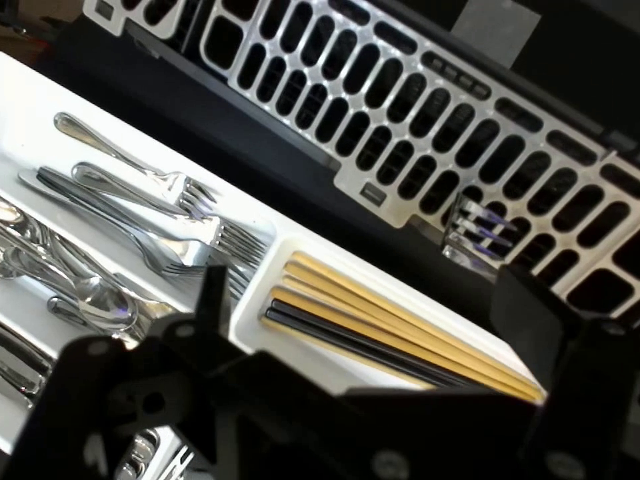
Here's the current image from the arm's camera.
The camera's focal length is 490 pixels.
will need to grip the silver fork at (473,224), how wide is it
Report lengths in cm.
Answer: It's about 2.8 cm across.
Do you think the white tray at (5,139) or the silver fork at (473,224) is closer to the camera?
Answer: The closer one is the silver fork.
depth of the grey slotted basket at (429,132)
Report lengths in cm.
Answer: The camera is 21.9 cm from the grey slotted basket at (429,132).
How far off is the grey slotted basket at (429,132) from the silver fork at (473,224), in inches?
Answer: Approximately 1.8 in.
